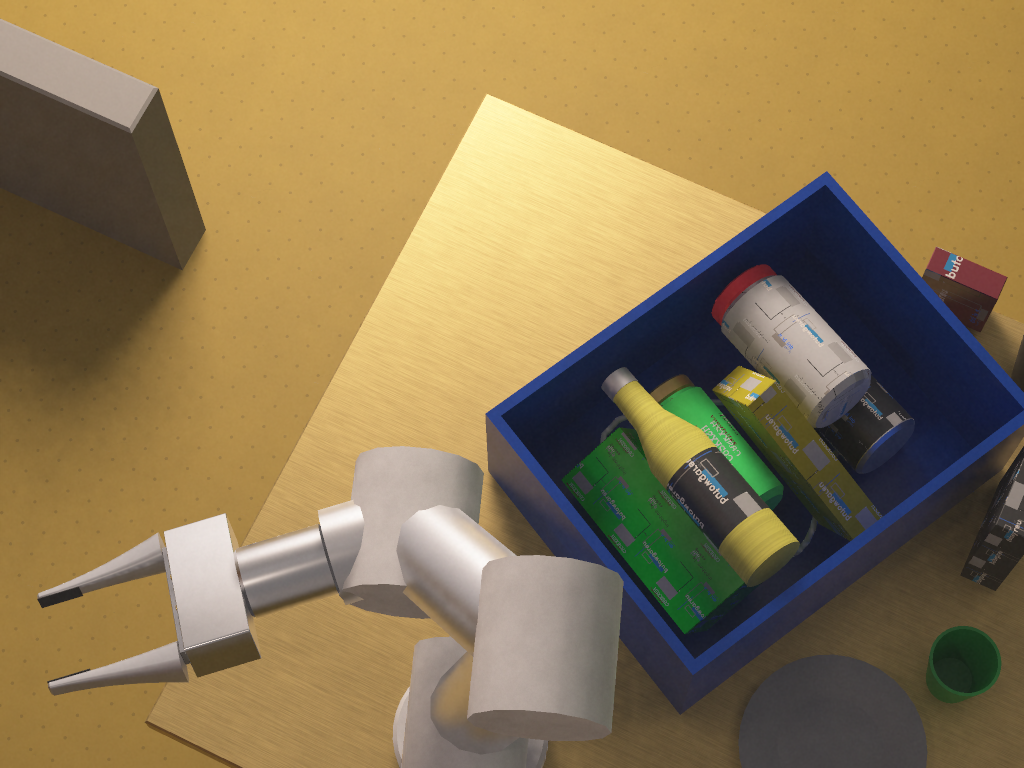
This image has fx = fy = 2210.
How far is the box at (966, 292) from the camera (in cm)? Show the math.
True span ≈ 7.3 cm
Edge pixels: (924, 274), (994, 305)
Span in pixels = √((994 − 924)² + (305 − 274)²) = 77 px
Distance = focal length × true span / span in pixels = 2210 × 7.3 / 77 = 209.5 cm
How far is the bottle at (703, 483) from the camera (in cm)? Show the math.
True span ≈ 23.7 cm
Edge pixels: (610, 374), (778, 570)
Span in pixels = √((778 − 610)² + (570 − 374)²) = 258 px
Distance = focal length × true span / span in pixels = 2210 × 23.7 / 258 = 203.0 cm
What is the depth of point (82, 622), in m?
2.76
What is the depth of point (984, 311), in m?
2.15
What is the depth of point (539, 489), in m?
1.99
